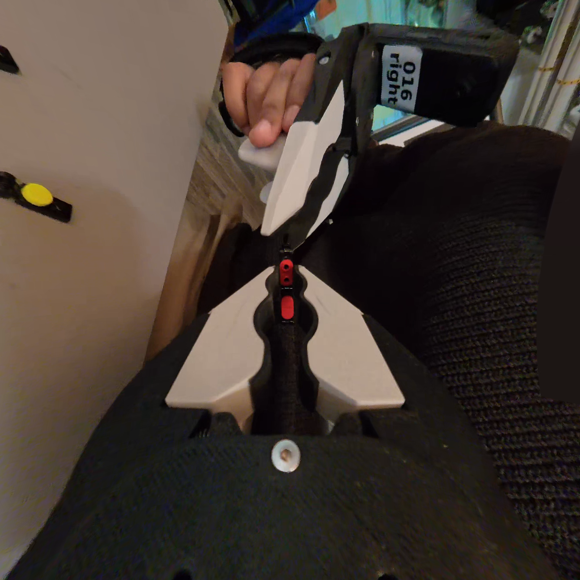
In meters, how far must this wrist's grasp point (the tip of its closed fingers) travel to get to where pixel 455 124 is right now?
0.16

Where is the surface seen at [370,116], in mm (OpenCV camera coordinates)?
(65, -141, 198)

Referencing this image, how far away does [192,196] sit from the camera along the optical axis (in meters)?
1.32

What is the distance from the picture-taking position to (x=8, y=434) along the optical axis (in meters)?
0.08

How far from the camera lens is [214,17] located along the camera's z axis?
0.35 metres

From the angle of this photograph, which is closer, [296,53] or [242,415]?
[242,415]

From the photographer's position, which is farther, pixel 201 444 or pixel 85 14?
pixel 85 14

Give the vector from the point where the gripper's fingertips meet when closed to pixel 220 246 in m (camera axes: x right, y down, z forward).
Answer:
(-0.064, -0.026, 0.074)

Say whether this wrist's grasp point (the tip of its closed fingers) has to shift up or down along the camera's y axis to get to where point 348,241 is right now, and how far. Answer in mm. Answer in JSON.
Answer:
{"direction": "up", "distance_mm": 34}

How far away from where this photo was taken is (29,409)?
8.1 centimetres

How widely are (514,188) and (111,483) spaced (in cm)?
26.4

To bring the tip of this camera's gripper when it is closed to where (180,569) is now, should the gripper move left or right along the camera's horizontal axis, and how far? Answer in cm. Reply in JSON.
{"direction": "left", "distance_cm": 1.7}

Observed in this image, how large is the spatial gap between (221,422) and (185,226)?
162mm

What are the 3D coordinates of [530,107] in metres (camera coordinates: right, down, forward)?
(2.063, -1.570, 2.089)

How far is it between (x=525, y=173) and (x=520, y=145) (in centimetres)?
4.0

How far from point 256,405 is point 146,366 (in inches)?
1.40

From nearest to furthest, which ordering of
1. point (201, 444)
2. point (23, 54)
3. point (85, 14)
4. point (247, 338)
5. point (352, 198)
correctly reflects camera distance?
point (201, 444) → point (247, 338) → point (23, 54) → point (85, 14) → point (352, 198)

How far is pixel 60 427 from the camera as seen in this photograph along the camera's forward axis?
0.285 ft

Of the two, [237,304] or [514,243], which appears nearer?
[237,304]

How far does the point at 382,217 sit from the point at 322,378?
0.682 ft

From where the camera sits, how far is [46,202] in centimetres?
9.5

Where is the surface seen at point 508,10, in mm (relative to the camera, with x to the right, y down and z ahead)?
(2285, -2922, 2541)

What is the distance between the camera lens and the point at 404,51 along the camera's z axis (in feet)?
0.54

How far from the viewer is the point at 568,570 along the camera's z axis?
0.10 meters

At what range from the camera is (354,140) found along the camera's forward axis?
18.5 cm

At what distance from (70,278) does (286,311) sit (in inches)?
3.91

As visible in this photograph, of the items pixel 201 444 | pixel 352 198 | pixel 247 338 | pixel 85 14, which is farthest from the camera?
pixel 352 198
